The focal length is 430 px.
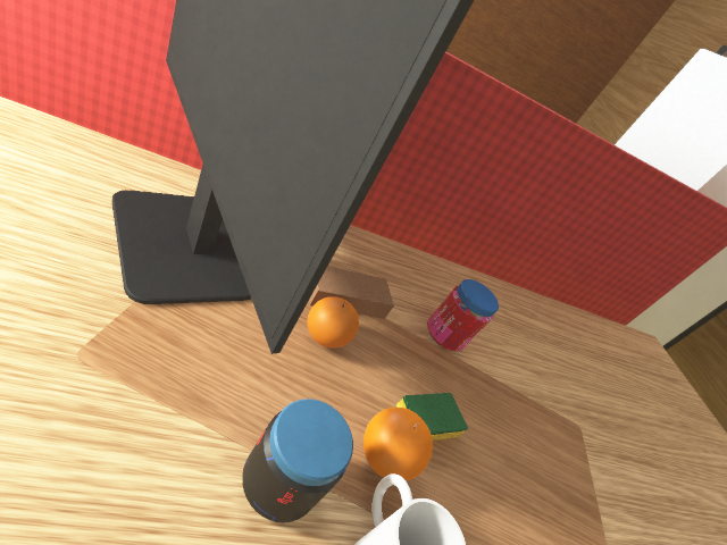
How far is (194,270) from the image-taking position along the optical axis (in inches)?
22.82

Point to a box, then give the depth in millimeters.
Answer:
[356, 291], 663 millimeters

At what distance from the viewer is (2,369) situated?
0.40 metres

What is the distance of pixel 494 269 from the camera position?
3.576ft

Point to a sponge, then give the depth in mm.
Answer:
(436, 413), 570 mm

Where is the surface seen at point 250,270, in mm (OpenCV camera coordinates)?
(-109, -2, 410)

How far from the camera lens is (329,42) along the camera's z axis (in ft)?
0.97

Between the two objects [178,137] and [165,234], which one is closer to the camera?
[165,234]

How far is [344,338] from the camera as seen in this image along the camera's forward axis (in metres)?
0.57

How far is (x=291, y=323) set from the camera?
1.149 feet

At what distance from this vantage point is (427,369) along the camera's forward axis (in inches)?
26.05

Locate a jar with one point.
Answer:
(297, 460)

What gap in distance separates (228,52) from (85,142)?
0.38 metres

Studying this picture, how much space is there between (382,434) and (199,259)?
345 mm

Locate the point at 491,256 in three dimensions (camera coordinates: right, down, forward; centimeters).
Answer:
(31.8, -4.1, 105.9)

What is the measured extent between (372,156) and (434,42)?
70mm

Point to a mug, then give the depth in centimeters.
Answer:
(414,522), 41.4 centimeters

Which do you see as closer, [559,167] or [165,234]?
[165,234]

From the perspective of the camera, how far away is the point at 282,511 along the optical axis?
39.1 centimetres

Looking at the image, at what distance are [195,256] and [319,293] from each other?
0.599 feet

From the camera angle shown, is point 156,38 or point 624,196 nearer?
point 156,38
